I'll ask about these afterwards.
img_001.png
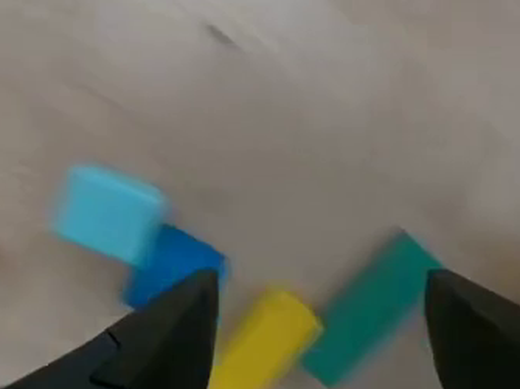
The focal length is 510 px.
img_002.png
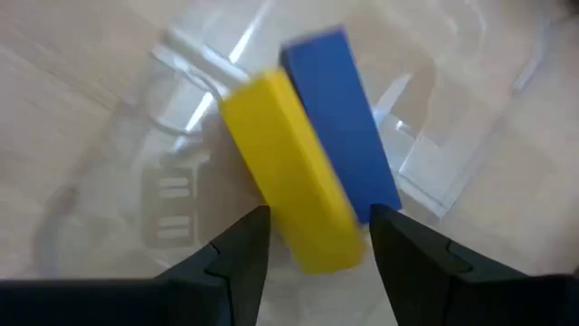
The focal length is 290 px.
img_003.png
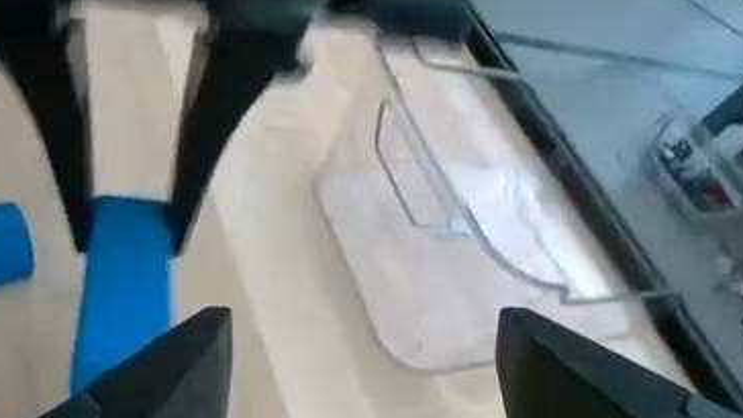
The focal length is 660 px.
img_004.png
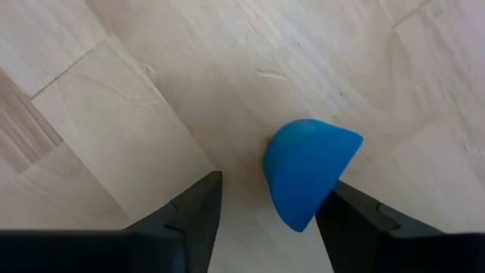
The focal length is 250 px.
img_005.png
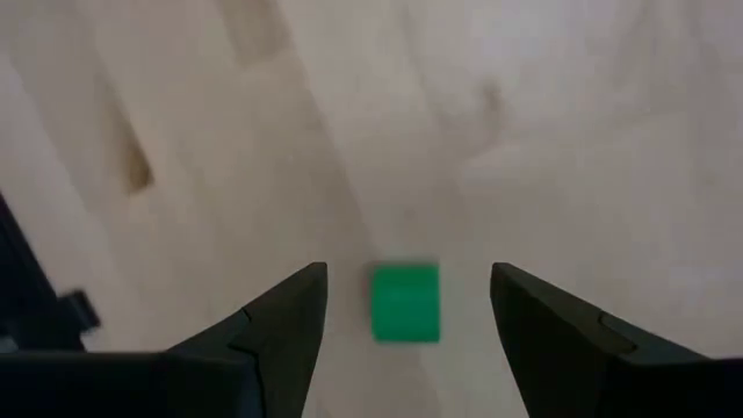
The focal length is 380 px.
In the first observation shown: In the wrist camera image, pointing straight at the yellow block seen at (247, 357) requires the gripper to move down.
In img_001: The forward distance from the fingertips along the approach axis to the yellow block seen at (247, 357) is 0.085 metres.
